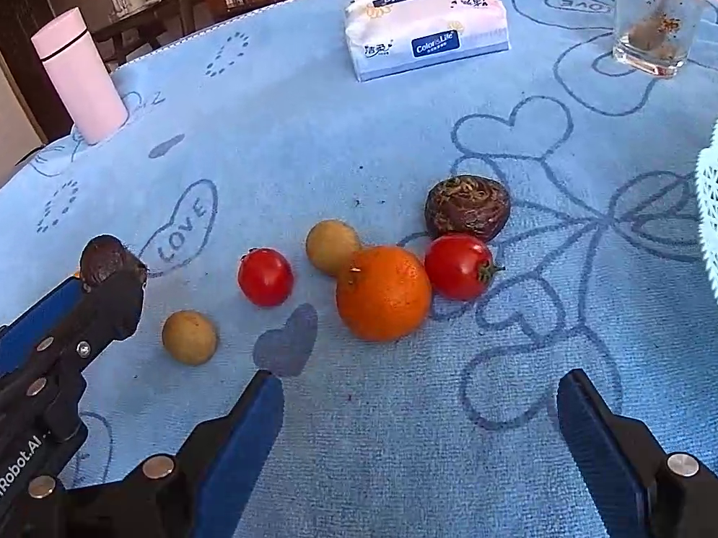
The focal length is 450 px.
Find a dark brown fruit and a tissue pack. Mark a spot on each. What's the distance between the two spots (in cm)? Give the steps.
Dark brown fruit: pixel (471, 204), depth ≈ 19.7 cm
Tissue pack: pixel (435, 15), depth ≈ 30.1 cm
Offset in the image plane ≈ 16.2 cm
Depth offset = 30.1 - 19.7 = 10.4 cm
Total distance = sqrt(offset in the image plane^2 + depth offset^2) = sqrt(16.2^2 + 10.4^2) = 19.3 cm
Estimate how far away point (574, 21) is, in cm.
34.8
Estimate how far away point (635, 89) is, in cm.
26.1
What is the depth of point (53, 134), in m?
2.790
